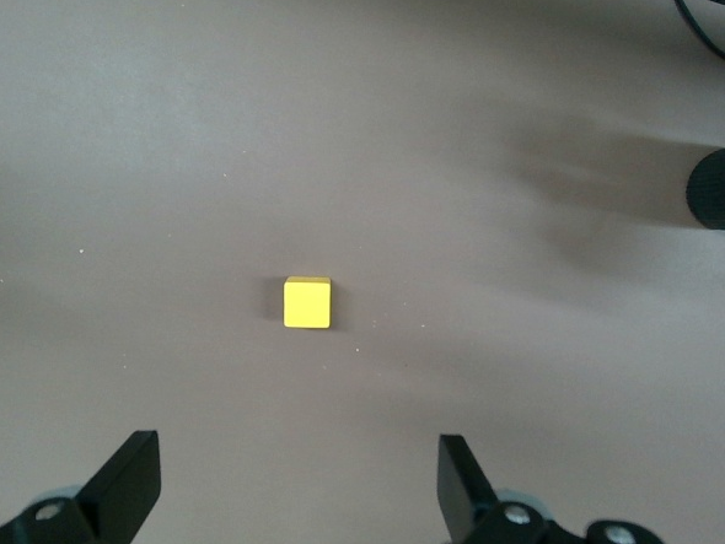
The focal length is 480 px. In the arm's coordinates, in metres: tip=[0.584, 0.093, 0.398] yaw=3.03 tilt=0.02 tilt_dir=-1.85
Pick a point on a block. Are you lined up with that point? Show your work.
Block: at (309, 295)
Going straight down, the gripper lands at: (320, 297)
Gap right in the image ≈ -0.011 m
Gap up in the image ≈ 0.003 m
Image right, in the arm's axes = (cos(yaw), sin(yaw)) = (cos(3.03), sin(3.03)) = (-0.994, 0.111)
Image up, in the arm's axes = (-sin(yaw), cos(yaw)) = (-0.111, -0.994)
Move = gap right * image right + gap up * image up = -0.011 * (-0.994, 0.111) + 0.003 * (-0.111, -0.994) = (0.011, -0.004) m
Goal = tip + move = (0.584, 0.093) + (0.011, -0.004) = (0.595, 0.089) m
Length of the move = sqrt(0.011^2 + (-0.004)^2) = 0.012 m
Lined up (within 0.02 m)? 0.012 < 0.02, so yes
